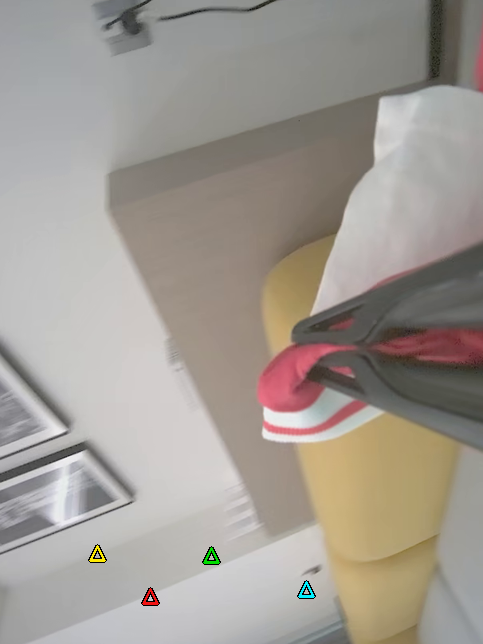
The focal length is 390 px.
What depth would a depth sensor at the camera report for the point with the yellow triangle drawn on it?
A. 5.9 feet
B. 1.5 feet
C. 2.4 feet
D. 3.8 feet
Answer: A
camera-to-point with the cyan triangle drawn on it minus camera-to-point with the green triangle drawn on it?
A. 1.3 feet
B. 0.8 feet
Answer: A
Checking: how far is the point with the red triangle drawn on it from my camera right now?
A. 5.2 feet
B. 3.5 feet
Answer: A
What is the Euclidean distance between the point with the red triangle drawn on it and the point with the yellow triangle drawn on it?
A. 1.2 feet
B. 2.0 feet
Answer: A
